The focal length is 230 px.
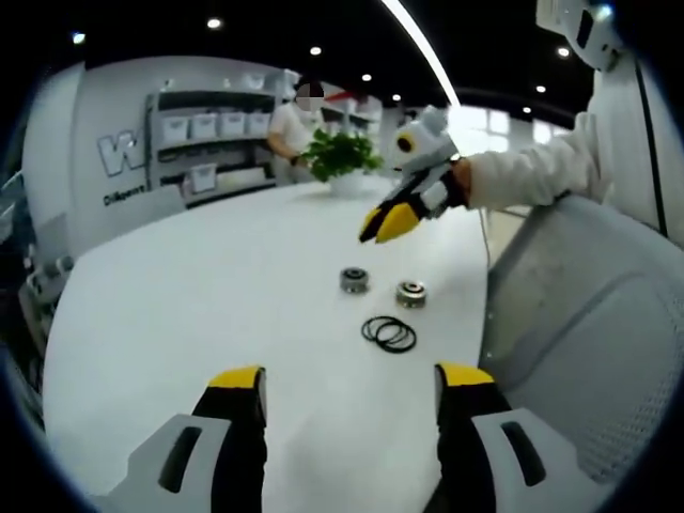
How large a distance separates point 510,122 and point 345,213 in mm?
5343

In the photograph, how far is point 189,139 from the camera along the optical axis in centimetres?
148.5

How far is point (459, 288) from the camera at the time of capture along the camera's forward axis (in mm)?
314

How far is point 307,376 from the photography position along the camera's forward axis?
0.182 m

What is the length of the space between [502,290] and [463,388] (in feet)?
1.005

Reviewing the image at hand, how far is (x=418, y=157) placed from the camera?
25.9 centimetres

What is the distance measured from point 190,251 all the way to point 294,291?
0.319 metres

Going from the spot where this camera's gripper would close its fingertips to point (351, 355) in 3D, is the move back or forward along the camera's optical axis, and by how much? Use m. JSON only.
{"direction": "forward", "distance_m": 0.092}

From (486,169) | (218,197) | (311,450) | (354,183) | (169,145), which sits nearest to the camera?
(311,450)

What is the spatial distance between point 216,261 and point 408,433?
0.416 metres

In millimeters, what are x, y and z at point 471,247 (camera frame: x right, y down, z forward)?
(283, -33, 459)

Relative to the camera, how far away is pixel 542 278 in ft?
0.705

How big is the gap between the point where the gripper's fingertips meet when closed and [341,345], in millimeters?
107

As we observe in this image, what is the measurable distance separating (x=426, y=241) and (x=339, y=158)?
56.8 cm

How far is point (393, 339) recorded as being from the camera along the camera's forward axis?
8.94 inches

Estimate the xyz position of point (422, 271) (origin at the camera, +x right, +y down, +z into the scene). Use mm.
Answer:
(125, 17, 360)

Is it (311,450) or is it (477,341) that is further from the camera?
(477,341)

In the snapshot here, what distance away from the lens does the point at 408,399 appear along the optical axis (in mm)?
160

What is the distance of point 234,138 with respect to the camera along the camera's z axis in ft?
6.101

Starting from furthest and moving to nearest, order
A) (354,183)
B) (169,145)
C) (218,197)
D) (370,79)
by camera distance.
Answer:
(370,79)
(218,197)
(169,145)
(354,183)

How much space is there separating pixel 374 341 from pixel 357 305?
0.214ft

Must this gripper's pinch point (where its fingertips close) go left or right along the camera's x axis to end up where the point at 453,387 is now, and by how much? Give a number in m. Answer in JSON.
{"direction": "right", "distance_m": 0.042}

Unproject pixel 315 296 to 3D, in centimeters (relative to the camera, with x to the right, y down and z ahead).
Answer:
(-4.1, 4.6, 29.7)

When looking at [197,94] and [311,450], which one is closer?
[311,450]

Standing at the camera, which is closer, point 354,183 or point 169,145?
point 354,183

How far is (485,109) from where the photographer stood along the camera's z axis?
353.5cm

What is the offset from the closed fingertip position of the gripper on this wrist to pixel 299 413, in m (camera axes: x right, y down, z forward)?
(-0.041, 0.061, 0.033)
